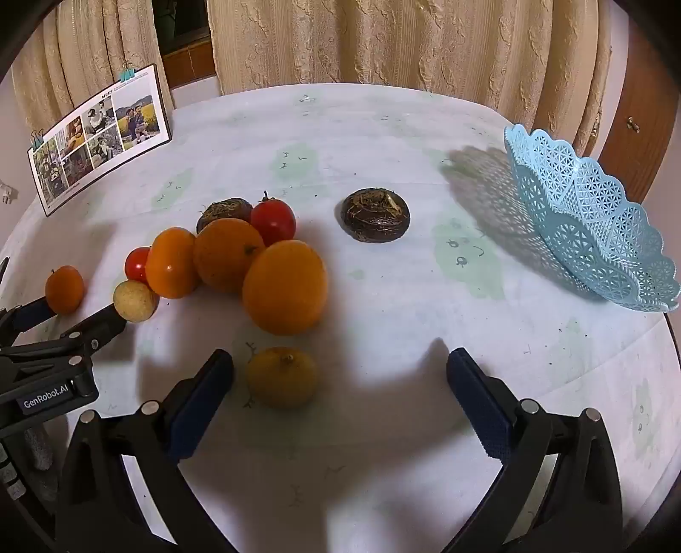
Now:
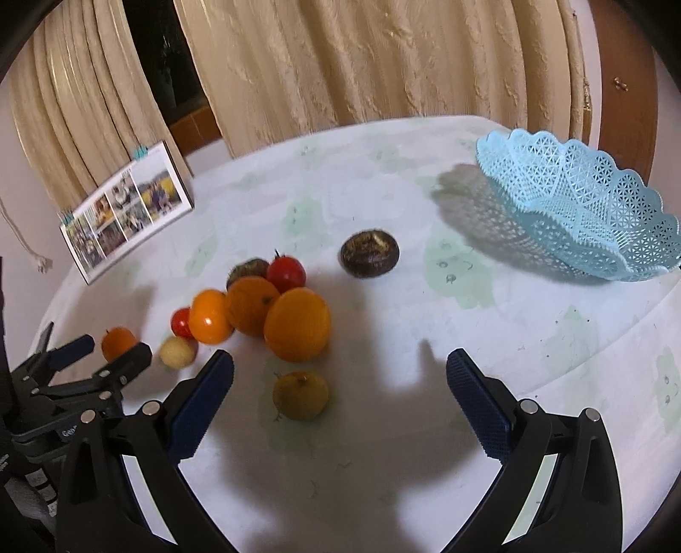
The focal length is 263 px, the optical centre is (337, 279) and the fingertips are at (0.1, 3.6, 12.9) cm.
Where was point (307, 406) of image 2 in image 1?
[291, 393]
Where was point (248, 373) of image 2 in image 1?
[214, 340]
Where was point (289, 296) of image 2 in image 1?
[281, 250]
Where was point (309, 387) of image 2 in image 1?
[295, 369]
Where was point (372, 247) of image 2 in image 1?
[383, 208]
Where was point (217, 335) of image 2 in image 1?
[179, 286]
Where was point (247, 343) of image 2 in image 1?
[216, 300]
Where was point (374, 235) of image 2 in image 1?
[388, 196]
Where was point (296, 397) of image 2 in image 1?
[277, 380]
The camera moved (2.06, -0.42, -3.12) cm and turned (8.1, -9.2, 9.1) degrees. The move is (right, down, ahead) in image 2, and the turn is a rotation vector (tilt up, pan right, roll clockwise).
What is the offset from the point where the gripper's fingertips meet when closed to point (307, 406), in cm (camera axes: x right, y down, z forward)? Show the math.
In image 1: (291, 393)
Lens distortion: small
With the camera's turn undone = (291, 393) rotated by (-8.1, 9.2, -9.1) degrees = (355, 442)
Parallax in x = 355 - 307 = 48 px
Pixels from centre = 355 - 337 = 18 px
Depth = (focal length * move right - pixels from centre * move ahead) / parallax = (263 * 2.06 - 18 * (-3.12)) / 48 = (541.78 - (-56.16)) / 48 = 597.94 / 48 = 12.5 cm
Right of the camera ≈ -1.5 cm
Down from the camera ≈ 6.6 cm
Offset = (right, down, depth) - fingertips = (-1.5, 6.6, 12.5) - (0.1, 3.6, 12.9) = (-1.6, 3.0, -0.4) cm
Between the fingers? no
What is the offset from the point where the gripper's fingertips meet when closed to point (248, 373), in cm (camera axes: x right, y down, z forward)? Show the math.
In image 1: (214, 340)
Lens distortion: significant, but it mostly cancels in the depth
With the camera's turn undone = (214, 340) rotated by (-8.1, 9.2, -9.1) degrees = (271, 392)
Parallax in x = 271 - 248 = 23 px
Pixels from centre = 271 - 337 = -66 px
Depth = (focal length * move right - pixels from centre * move ahead) / parallax = (263 * 2.06 - (-66) * (-3.12)) / 23 = (541.78 - 205.92) / 23 = 335.86 / 23 = 14.6 cm
Right of the camera ≈ -5.4 cm
Down from the camera ≈ 5.7 cm
Offset = (right, down, depth) - fingertips = (-5.4, 5.7, 14.6) - (0.1, 3.6, 12.9) = (-5.5, 2.1, 1.7) cm
Between the fingers? no
